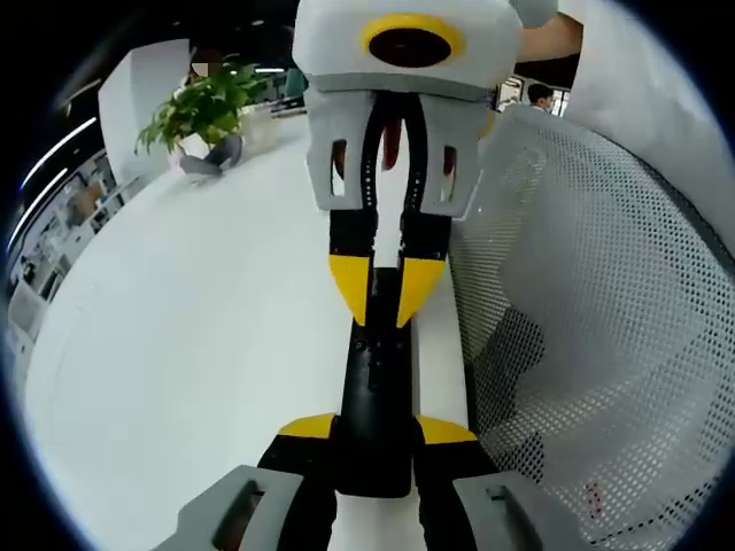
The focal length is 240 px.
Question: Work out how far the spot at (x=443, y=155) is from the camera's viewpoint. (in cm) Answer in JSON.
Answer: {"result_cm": 9.9}

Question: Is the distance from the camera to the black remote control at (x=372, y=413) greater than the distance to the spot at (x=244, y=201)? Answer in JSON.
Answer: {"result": false}

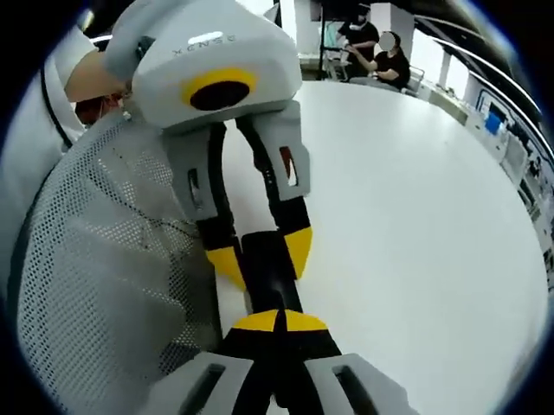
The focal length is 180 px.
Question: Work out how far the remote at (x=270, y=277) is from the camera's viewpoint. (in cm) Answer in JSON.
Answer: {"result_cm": 13.8}

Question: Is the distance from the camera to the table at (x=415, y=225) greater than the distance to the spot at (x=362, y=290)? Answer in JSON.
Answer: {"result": true}

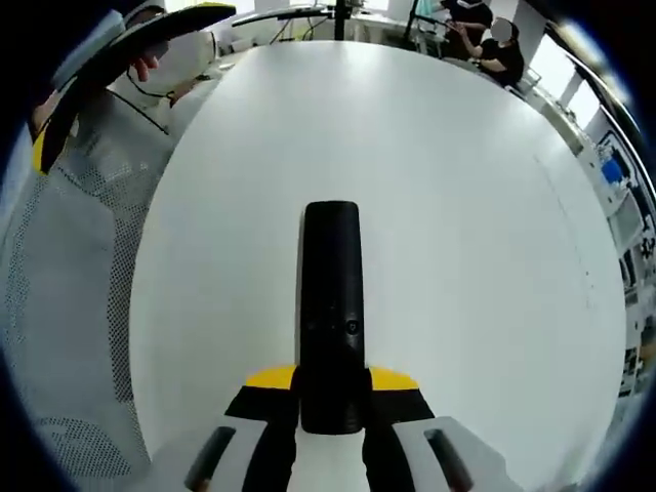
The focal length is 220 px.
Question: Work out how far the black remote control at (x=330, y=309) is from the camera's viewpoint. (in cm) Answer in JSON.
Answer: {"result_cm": 12.0}

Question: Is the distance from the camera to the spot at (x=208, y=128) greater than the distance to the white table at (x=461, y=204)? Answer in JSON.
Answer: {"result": true}

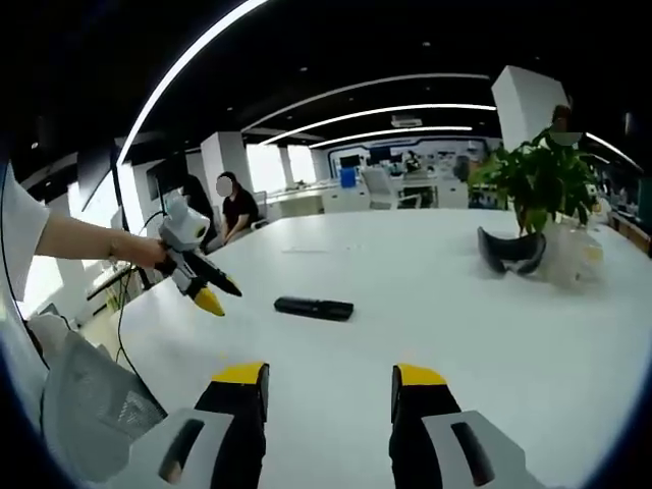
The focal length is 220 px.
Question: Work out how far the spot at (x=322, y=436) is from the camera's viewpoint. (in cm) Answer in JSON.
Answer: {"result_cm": 16.0}

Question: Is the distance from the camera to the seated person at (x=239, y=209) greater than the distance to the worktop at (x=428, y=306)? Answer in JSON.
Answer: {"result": true}

